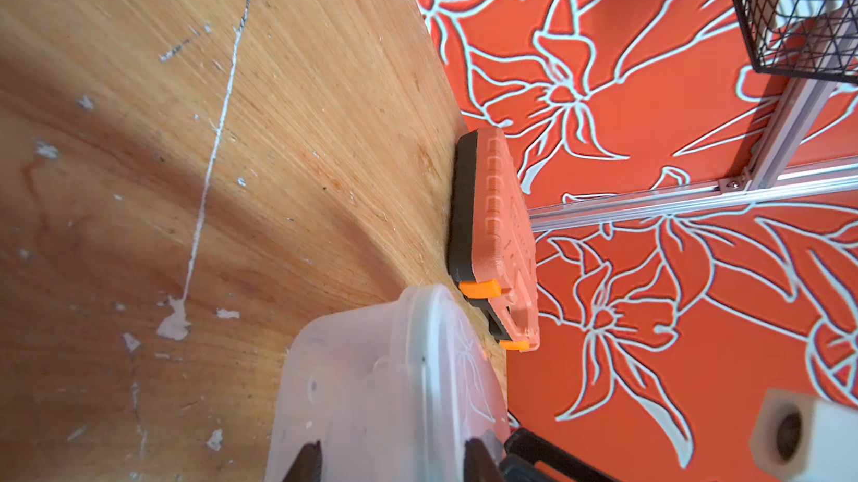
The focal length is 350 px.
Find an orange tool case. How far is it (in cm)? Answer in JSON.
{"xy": [493, 247], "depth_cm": 34.6}
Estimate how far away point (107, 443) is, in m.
0.100
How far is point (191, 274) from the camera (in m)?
0.127
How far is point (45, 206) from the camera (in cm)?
9.3
